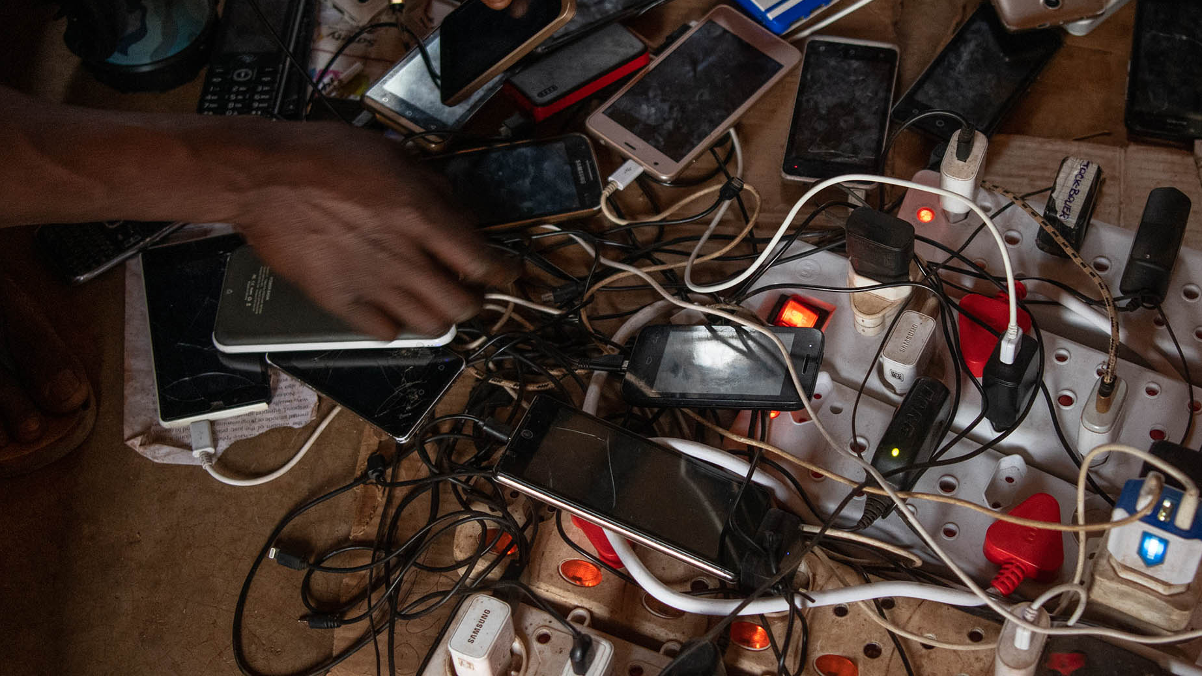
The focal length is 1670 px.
Length of the cell phone at 636,485?
A. 13.3 cm
B. 96.1 cm
C. 25.7 cm
D. 49.7 cm
=> A. 13.3 cm
